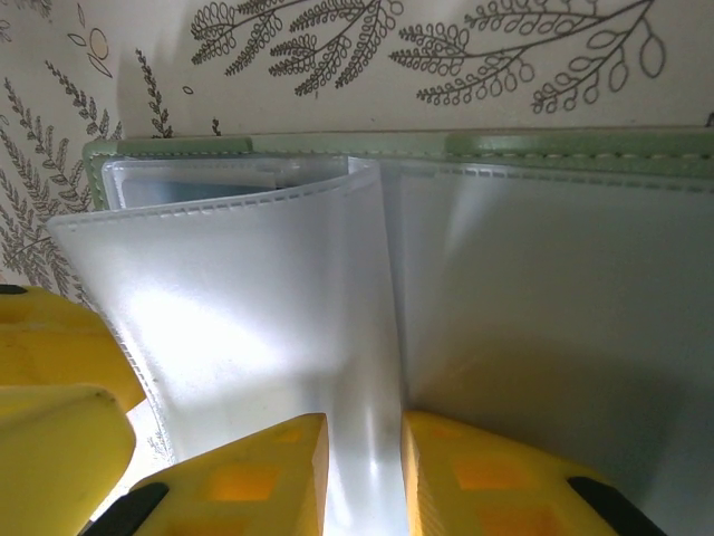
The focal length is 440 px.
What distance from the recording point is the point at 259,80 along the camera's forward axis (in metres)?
0.09

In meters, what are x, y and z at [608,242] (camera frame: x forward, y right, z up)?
(0.064, 0.037, 0.004)

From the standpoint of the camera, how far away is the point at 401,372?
93 mm

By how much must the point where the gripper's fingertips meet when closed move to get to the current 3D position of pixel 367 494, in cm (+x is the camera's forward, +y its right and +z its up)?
(1.4, 0.1, -2.0)

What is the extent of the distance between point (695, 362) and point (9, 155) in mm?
206

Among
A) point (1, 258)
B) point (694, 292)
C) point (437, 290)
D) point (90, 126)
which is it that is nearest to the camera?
point (694, 292)

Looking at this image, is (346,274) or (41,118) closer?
(346,274)

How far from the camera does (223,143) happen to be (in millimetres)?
98

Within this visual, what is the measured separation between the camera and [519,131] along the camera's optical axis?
0.07 meters

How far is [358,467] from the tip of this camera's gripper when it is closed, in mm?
15

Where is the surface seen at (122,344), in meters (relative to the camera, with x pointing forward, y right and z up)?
(0.098, -0.054, -0.017)

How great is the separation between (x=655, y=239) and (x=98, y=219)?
95mm

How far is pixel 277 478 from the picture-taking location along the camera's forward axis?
6.5cm

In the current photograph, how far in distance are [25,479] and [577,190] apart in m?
0.09

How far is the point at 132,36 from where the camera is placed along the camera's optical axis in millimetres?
103

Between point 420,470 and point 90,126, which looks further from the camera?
point 90,126

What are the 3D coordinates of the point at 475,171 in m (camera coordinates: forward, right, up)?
(0.071, 0.019, 0.016)

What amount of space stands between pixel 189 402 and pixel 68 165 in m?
0.09

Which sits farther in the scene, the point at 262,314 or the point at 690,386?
the point at 262,314

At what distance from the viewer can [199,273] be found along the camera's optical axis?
0.09 meters

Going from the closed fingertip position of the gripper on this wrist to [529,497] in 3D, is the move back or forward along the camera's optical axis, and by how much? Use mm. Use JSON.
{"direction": "back", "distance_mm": 35}

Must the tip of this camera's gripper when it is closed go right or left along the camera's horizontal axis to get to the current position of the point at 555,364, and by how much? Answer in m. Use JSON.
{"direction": "right", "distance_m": 0.032}

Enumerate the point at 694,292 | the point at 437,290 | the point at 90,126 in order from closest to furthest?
the point at 694,292 < the point at 437,290 < the point at 90,126

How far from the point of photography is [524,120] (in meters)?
0.07

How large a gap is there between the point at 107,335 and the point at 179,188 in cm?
3.9

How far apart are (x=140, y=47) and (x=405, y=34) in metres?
0.07

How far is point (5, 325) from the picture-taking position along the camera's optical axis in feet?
0.30
